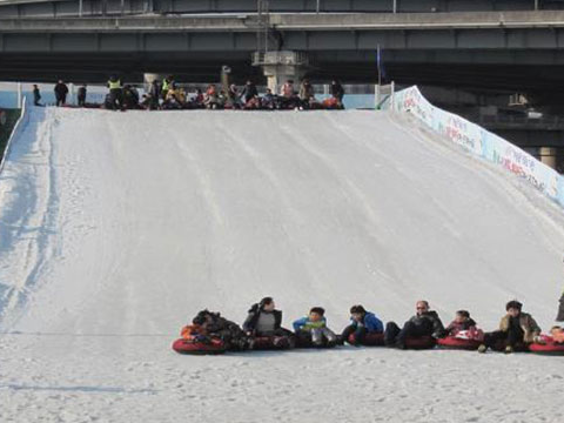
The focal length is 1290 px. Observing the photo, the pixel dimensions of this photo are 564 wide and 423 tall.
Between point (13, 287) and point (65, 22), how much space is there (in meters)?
46.3

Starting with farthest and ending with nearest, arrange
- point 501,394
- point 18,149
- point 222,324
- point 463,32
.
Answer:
point 463,32, point 18,149, point 222,324, point 501,394

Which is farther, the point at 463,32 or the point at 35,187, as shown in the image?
the point at 463,32

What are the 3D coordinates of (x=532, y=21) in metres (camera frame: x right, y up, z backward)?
(11.83, 8.95, -60.72)

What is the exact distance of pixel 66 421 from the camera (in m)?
11.8

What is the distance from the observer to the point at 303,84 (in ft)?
143

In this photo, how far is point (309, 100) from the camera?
139ft

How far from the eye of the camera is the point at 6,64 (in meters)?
76.0

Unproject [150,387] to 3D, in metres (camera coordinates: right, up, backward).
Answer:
(-1.39, -1.86, -13.58)

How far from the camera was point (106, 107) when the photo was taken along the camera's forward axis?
1606 inches

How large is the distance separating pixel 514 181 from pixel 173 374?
17.9m

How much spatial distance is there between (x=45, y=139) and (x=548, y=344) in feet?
69.3

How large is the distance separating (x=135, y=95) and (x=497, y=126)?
39.3 m

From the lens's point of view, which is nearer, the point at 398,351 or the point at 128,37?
the point at 398,351

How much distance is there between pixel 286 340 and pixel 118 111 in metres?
24.7

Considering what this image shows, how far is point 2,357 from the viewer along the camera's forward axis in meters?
15.1

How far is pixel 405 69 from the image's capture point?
7562 cm

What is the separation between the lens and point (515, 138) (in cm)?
7756

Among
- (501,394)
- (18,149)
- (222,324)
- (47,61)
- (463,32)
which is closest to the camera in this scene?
(501,394)

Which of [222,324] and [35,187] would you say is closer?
[222,324]

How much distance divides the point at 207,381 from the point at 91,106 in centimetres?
2895

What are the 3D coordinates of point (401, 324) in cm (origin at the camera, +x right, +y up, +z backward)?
(176, -168, -1902)

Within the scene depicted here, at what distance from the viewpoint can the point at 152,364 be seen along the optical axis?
1494 cm
